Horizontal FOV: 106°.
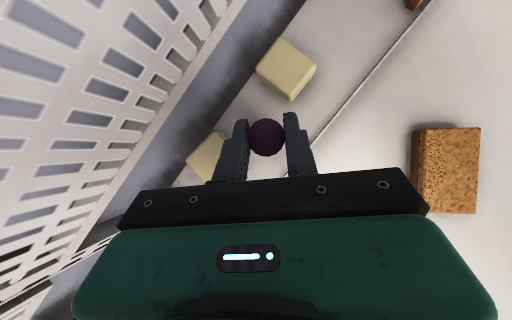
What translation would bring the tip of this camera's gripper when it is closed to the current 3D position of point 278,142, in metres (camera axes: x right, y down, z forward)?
(0.008, 0.015, -0.018)

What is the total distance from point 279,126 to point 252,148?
0.026 meters

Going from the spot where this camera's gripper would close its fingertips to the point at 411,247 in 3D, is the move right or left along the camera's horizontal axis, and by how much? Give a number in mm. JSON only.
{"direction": "right", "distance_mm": 31}

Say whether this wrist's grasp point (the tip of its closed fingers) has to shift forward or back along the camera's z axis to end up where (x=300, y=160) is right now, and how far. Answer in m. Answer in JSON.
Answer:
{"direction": "back", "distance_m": 0.058}

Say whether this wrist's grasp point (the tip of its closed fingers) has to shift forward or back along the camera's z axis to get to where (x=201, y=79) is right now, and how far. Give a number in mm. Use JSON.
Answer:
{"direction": "forward", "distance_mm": 66}

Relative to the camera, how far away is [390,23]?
0.240m

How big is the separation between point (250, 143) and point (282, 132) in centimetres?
2.5

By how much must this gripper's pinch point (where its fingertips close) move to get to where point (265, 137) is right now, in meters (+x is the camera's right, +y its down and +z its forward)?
(-0.002, 0.011, -0.017)

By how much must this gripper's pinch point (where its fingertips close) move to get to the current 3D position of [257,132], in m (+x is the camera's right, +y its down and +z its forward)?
(-0.008, 0.008, -0.016)

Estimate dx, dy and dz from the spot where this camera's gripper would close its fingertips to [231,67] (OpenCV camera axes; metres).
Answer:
(-0.043, -0.099, 0.104)

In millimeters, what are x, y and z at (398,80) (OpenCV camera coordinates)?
(201, -112, 273)

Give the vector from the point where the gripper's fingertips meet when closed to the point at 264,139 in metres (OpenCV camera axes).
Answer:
(-0.003, 0.013, -0.017)

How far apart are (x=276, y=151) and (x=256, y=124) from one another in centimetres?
2.5

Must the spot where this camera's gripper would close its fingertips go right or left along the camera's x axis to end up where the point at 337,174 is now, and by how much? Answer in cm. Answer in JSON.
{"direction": "right", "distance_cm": 2.3}

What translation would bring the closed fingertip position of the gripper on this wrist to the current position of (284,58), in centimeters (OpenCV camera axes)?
(2.5, -9.3, 6.9)

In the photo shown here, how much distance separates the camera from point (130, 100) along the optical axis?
126 mm

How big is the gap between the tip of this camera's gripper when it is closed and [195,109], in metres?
0.141

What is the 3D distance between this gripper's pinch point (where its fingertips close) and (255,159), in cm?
11.8

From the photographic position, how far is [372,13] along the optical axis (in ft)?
0.794

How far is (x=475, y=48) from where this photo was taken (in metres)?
0.257
